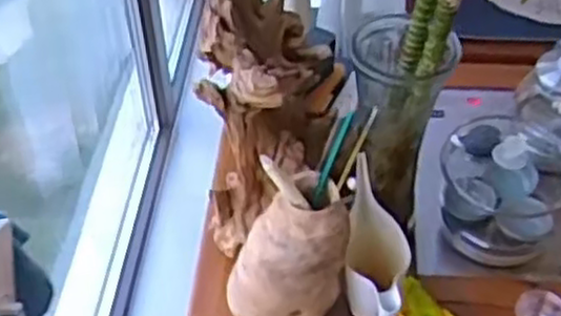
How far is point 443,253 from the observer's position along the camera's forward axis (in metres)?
1.061

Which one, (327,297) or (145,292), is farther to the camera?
(145,292)

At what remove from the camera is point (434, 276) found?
1.082 meters

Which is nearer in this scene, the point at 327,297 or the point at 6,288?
the point at 327,297

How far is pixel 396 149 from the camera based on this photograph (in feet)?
3.015

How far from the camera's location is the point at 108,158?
6.313 ft

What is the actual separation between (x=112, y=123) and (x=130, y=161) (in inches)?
8.07

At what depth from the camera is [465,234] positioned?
100.7 centimetres

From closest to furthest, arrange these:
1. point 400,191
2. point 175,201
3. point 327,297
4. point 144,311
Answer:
point 327,297
point 400,191
point 144,311
point 175,201

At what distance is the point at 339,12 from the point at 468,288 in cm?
120.9

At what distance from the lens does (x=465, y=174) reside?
104.2 cm

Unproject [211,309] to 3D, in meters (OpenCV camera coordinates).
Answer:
(-0.082, 0.180, 0.942)

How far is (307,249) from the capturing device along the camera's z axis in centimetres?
79.8

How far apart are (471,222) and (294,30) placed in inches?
12.60

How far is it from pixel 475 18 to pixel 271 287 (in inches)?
45.07

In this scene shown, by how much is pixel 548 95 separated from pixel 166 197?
962 mm

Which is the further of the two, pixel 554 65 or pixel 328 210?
pixel 554 65

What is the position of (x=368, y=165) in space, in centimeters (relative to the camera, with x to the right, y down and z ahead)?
(10.1, 0.9, 93.4)

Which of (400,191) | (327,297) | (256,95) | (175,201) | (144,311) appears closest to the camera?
(256,95)

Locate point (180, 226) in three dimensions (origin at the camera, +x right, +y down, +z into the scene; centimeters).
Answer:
(-22.1, 15.0, 174.5)

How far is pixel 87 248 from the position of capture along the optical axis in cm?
172.7

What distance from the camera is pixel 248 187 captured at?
94.2 centimetres

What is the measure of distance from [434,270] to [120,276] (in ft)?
2.464
